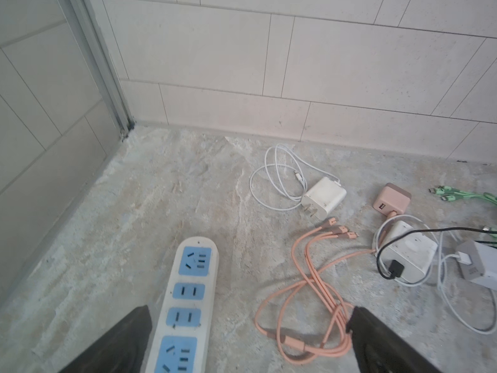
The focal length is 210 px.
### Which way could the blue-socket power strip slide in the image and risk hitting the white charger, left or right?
right

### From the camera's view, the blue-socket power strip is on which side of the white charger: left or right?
left

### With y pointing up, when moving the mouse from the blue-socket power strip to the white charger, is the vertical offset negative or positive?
positive

